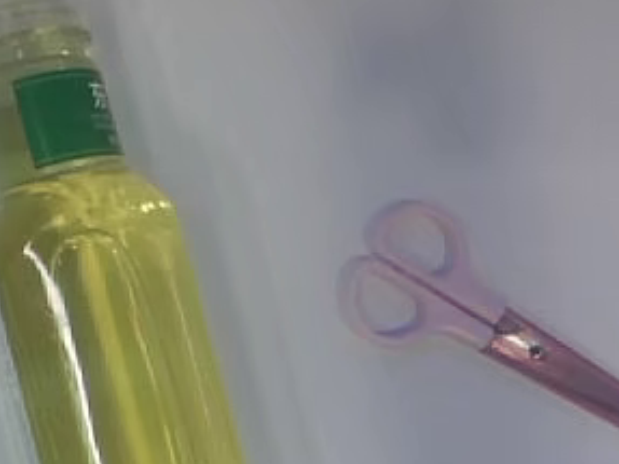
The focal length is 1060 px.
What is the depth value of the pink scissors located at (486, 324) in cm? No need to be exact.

38 cm.

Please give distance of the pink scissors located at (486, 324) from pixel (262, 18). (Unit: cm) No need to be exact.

13 cm.

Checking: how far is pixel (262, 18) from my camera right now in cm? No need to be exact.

38 cm.

